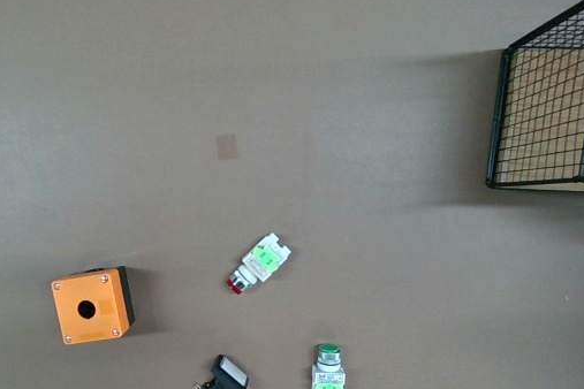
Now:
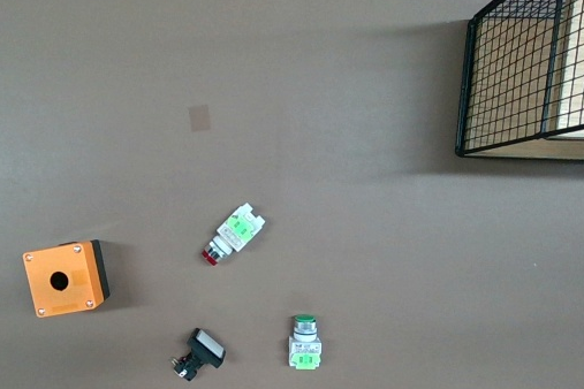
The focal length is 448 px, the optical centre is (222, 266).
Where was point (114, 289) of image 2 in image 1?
[139, 314]
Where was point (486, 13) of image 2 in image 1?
[523, 43]
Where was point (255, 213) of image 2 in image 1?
[280, 243]
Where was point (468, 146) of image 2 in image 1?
[499, 179]
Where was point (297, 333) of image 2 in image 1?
[321, 363]
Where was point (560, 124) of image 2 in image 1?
out of view
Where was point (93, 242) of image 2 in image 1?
[120, 269]
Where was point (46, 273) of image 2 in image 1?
[74, 301]
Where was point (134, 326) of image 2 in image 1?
[158, 351]
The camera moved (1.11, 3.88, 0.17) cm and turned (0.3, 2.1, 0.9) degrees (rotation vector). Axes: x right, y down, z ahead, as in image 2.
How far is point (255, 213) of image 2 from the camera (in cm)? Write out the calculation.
In image 1: (280, 243)
Lens distortion: small
Without the rotation = (280, 243) rotated by (-0.3, -2.1, -0.9) degrees = (263, 245)
Shift in y = 245 - 213 = 32 px
Pixels from centre = 245 - 266 = -21 px
Depth = (focal length * move down - pixels from centre * move ahead) / shift = (448 * 3.88 - (-21) * 0.17) / 32 = (1738.24 - (-3.57)) / 32 = 1741.81 / 32 = 54.4 cm
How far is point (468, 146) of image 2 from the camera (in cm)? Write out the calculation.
In image 1: (499, 179)
Lens distortion: small
Without the rotation = (499, 179) rotated by (-0.3, -2.1, -0.9) degrees = (475, 179)
Shift in y = 179 - 146 = 33 px
Pixels from centre = 179 - 266 = -87 px
Depth = (focal length * move down - pixels from centre * move ahead) / shift = (448 * 3.88 - (-87) * 0.17) / 33 = (1738.24 - (-14.79)) / 33 = 1753.03 / 33 = 53.1 cm
